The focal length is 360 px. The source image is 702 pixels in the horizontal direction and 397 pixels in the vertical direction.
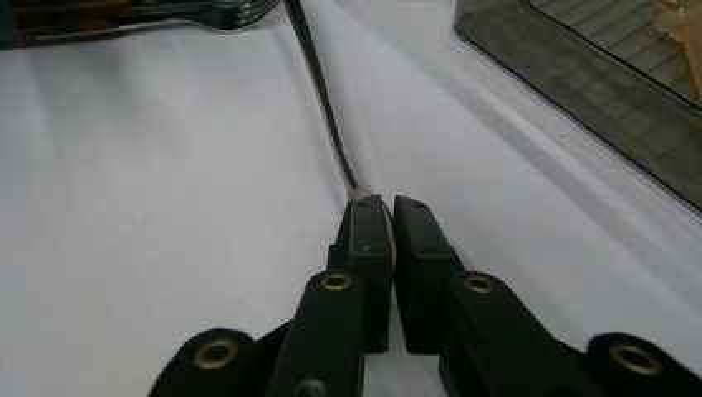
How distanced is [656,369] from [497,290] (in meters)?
0.02

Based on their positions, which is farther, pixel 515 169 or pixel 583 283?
pixel 515 169

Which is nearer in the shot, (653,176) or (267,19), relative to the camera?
(653,176)

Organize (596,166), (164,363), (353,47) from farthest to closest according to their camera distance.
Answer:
1. (353,47)
2. (596,166)
3. (164,363)

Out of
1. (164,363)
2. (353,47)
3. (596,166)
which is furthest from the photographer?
(353,47)

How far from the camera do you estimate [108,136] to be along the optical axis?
0.16 m

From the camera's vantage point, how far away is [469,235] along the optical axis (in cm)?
12.8

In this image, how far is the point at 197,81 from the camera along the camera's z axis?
17.6 centimetres

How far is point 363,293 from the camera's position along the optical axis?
2.55 inches

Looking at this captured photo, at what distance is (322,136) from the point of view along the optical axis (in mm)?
154

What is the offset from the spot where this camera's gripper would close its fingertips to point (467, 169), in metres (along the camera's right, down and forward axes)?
(0.037, -0.018, 0.029)

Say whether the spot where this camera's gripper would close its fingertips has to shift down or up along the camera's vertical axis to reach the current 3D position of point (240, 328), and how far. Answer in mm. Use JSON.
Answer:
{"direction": "down", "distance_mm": 36}

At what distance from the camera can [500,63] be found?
0.17m

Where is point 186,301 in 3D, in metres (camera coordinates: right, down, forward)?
(-0.056, 0.035, 0.122)

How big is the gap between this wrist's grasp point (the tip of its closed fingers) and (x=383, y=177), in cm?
3.4

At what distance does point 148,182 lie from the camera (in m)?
0.15

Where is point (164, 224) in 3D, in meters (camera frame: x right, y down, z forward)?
(-0.071, 0.010, 0.138)

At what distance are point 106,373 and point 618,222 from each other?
179mm

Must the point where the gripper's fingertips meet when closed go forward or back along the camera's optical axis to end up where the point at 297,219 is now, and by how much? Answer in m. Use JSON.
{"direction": "forward", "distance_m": 0.023}

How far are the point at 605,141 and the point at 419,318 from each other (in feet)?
0.39

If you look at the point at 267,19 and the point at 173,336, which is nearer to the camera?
the point at 173,336

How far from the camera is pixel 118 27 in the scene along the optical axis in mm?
193

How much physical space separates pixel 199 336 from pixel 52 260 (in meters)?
0.11

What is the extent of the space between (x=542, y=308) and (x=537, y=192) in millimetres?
43

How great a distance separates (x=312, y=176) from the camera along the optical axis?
0.14 meters

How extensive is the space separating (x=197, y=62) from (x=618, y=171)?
0.20 m

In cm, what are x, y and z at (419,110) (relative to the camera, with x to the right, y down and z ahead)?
(3.0, -3.9, 15.8)
